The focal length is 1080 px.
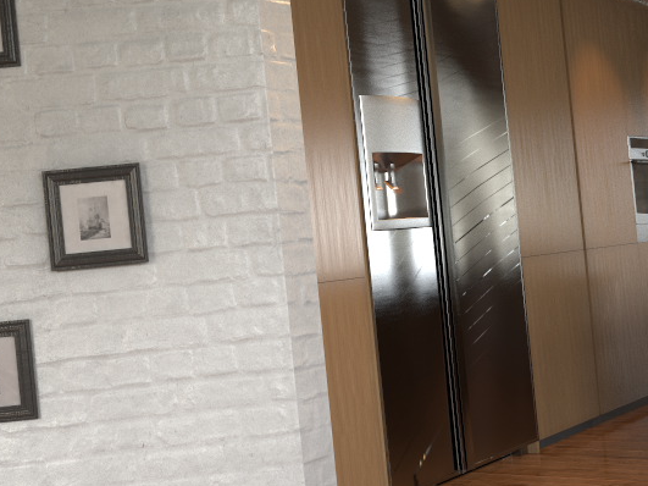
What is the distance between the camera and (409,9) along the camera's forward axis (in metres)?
5.79

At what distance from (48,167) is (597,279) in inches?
180

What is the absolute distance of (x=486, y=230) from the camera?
6210 mm

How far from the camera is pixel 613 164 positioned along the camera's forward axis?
302 inches

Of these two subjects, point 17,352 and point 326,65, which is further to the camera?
point 326,65

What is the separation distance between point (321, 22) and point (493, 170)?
64.0 inches

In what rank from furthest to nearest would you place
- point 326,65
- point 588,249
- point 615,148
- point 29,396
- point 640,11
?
point 640,11 → point 615,148 → point 588,249 → point 326,65 → point 29,396

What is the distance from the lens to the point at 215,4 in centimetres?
379

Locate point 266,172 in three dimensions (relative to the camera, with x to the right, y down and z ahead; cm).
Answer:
(-20, -24, 378)

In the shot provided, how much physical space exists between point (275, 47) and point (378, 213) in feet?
6.56

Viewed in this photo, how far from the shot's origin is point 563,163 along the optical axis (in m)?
7.06

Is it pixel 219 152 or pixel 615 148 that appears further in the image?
pixel 615 148

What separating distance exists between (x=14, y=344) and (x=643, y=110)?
5810 mm

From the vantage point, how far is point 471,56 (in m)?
6.24

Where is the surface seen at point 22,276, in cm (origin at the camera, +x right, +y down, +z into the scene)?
(-103, 12, 375)

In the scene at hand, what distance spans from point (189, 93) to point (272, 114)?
0.29m

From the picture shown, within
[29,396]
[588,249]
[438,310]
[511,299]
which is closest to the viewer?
[29,396]

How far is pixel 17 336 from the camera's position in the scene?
3.73 meters

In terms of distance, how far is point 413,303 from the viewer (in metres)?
5.59

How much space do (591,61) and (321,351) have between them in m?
4.41

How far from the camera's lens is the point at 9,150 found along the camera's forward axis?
375cm

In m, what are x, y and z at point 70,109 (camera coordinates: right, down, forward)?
(-0.87, -0.46, 3.76)

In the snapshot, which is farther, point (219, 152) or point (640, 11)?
point (640, 11)
